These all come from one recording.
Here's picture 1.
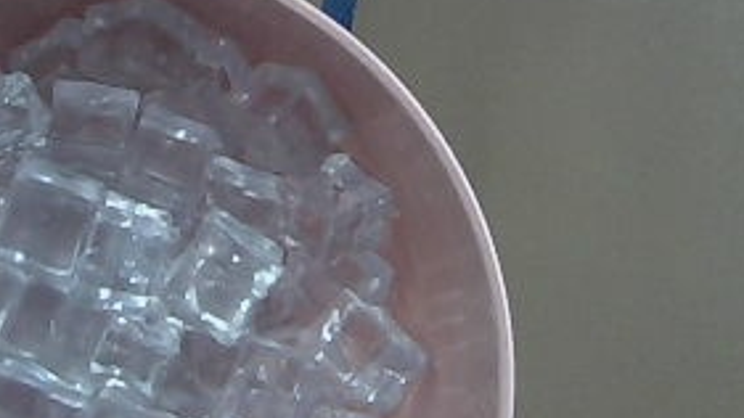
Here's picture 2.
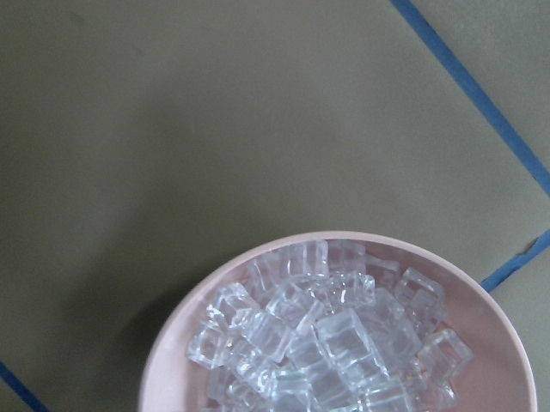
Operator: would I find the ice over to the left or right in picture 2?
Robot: right
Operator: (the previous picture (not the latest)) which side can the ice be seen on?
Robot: left
